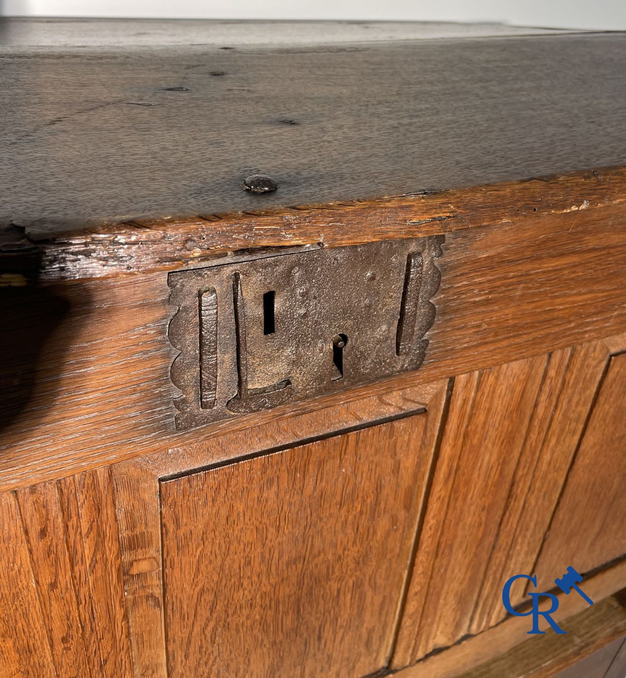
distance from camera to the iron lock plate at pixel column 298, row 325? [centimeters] Roughly 66.0 centimeters from the viewpoint.
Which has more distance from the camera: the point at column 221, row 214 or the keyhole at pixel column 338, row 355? The keyhole at pixel column 338, row 355 is the farther one.
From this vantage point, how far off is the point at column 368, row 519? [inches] About 32.2 inches.
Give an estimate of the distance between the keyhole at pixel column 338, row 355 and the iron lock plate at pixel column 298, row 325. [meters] Looks like 0.051 meters.
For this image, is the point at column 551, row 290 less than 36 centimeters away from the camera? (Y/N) N
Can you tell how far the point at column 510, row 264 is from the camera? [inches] 29.0 inches or so.
